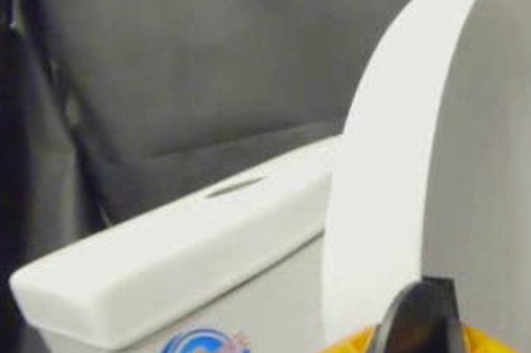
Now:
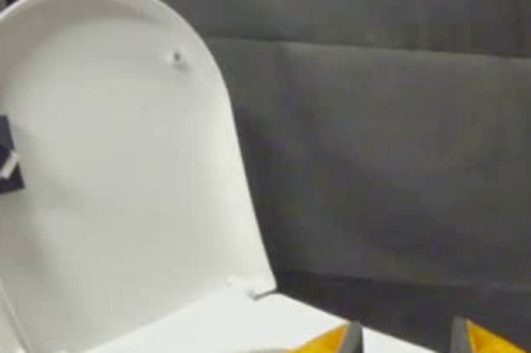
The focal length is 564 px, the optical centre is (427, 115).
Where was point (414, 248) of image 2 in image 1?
out of view
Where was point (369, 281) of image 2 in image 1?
out of view
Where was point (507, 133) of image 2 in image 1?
out of view
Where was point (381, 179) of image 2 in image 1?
out of view
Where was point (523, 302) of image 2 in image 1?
out of view
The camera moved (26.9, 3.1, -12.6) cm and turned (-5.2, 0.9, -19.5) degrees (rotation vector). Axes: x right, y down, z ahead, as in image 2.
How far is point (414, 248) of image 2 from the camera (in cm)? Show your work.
Match in image 1: out of view, so can't triangulate
Estimated depth: about 81.4 cm
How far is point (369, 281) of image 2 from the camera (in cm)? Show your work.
Match in image 1: out of view, so can't triangulate
Estimated depth: about 83.6 cm
